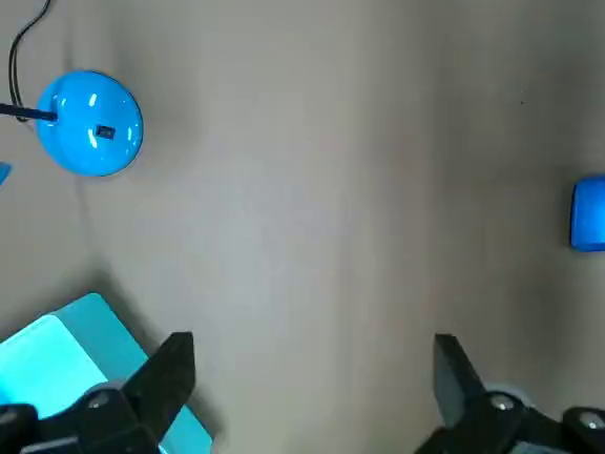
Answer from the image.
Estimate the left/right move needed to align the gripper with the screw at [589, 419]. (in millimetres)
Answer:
To line the gripper up with the screw at [589, 419], it needs to move 65 mm right.
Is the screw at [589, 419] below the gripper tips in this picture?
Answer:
Yes.
